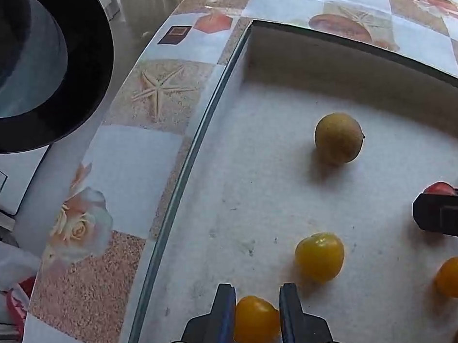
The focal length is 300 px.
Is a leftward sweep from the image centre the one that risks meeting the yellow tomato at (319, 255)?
No.
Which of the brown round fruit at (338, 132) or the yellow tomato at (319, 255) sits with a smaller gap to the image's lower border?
The yellow tomato.
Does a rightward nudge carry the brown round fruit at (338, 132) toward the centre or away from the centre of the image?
Away from the centre.
